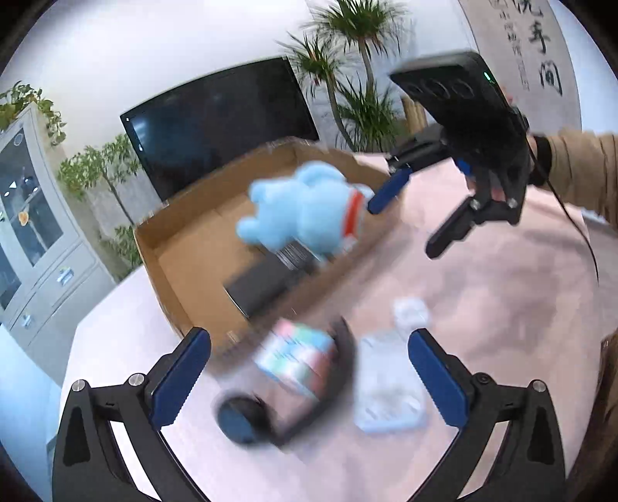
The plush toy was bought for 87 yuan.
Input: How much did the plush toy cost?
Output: The plush toy cost 87 yuan.
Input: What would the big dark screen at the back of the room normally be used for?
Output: It is normally used for watching videos or showing pictures and presentations.
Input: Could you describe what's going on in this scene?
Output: A pale pinkish table holds an open cardboard box with a light blue plush toy and a dark box inside, while a few small items lie in front of it. Someone on the right is holding a black gripper with blue pads over the table. Behind it are a large dark screen, green plants and a pale cabinet.
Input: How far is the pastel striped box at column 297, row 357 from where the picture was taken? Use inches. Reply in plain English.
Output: About 7.7 inches.
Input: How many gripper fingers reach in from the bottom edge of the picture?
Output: Two gripper fingers reach in from the bottom edge.
